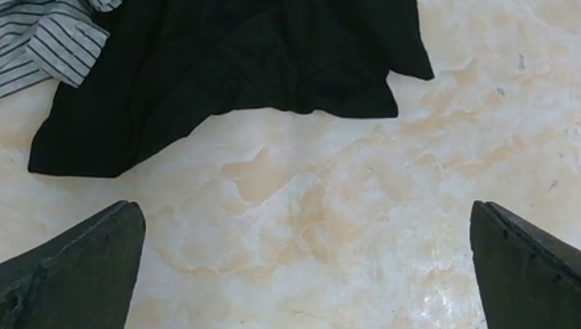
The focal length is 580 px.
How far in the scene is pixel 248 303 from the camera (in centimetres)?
32.9

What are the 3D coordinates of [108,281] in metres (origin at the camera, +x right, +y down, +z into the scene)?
(-0.040, 0.025, 0.127)

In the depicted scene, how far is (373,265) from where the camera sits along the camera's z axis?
34.2cm

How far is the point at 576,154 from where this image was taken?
14.53 inches

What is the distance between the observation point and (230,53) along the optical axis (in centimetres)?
31.4

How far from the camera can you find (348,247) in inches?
13.41

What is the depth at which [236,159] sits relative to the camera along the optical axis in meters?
0.336

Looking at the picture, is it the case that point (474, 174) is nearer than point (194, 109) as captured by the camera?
No

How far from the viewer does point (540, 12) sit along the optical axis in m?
0.376

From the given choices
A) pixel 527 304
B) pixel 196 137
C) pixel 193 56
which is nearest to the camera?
pixel 527 304

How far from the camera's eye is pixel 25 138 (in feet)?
1.050

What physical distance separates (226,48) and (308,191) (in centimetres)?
9.6

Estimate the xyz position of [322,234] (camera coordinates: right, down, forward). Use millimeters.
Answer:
(19, 41, 339)

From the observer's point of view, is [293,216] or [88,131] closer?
[88,131]

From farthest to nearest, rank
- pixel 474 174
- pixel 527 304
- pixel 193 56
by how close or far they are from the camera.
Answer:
pixel 474 174
pixel 193 56
pixel 527 304

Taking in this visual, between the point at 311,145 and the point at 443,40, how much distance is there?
11.2 cm

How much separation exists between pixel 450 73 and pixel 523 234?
259mm

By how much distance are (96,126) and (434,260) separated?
0.210 m

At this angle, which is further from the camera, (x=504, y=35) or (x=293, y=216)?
(x=504, y=35)

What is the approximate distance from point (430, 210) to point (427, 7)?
130 mm

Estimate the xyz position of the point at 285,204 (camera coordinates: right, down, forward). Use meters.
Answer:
(-0.003, 0.023, 0.338)

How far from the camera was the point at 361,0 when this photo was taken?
30.7cm

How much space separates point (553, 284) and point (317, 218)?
0.243 meters
